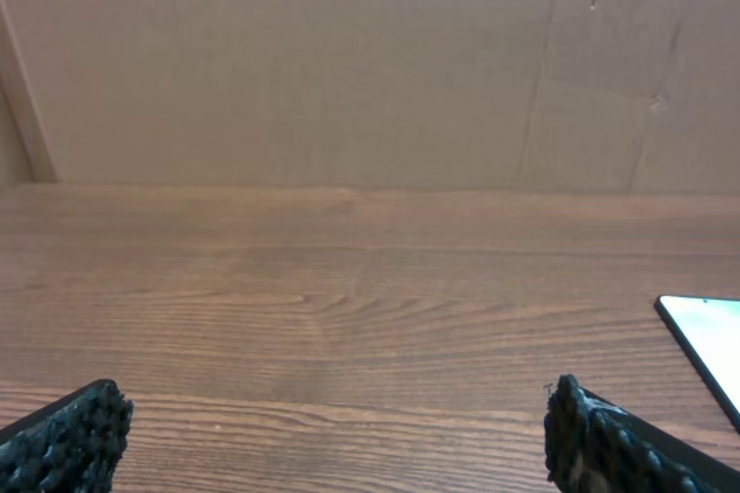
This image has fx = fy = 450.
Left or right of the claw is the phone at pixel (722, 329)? Confirmed: right.
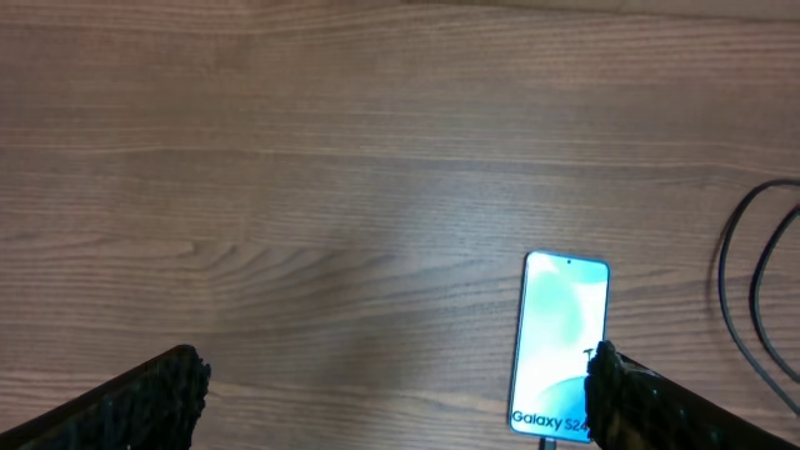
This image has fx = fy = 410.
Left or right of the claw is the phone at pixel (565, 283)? Confirmed: right.
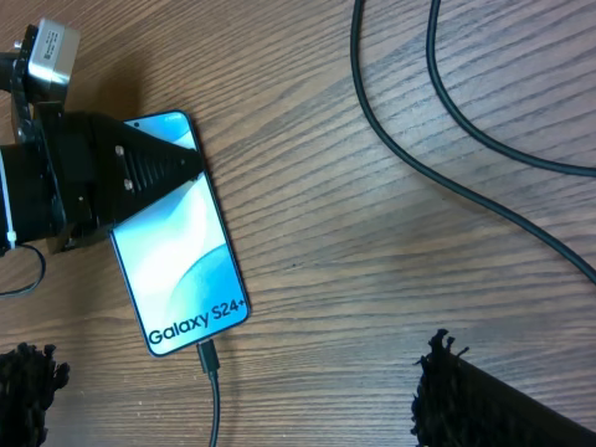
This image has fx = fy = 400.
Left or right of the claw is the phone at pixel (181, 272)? Confirmed: left.
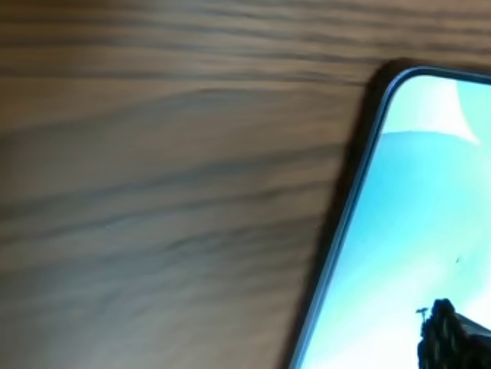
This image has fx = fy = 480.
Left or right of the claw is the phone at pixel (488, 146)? Confirmed: right.
